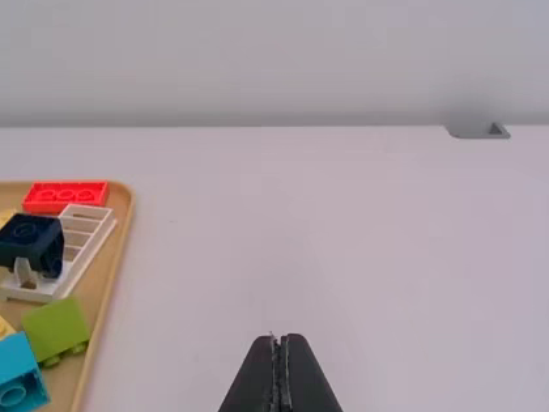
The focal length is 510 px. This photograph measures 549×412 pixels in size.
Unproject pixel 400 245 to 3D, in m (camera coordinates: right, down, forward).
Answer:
(0.099, 0.030, 0.402)

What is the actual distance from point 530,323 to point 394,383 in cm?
10.9

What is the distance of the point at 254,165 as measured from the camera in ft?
1.611

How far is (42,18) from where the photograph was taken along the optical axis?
1.681ft

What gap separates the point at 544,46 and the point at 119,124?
1.592 ft

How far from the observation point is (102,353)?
0.316 m

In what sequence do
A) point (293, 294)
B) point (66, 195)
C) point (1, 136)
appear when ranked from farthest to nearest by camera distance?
point (1, 136)
point (66, 195)
point (293, 294)

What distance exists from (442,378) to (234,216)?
0.202 metres

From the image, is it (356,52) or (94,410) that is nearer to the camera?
(94,410)

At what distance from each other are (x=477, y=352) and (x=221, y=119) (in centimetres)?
37.7

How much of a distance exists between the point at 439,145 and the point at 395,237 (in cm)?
16.5

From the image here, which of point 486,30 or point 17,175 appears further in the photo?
point 486,30

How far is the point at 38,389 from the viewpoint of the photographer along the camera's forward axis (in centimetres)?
28.7

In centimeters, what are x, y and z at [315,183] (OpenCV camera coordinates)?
(3.7, -2.1, 46.7)

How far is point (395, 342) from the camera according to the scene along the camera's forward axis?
32.8 cm

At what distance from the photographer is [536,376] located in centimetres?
30.9

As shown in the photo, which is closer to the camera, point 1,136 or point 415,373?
point 415,373

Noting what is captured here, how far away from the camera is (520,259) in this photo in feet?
1.279

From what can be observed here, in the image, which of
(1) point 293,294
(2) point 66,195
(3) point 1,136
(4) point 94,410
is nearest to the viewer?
(4) point 94,410

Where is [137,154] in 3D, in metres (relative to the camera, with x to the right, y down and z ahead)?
(-0.136, -0.051, 0.505)

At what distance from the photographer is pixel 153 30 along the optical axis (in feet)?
1.724

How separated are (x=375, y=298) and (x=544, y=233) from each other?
166 millimetres

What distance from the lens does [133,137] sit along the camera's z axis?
0.533 metres
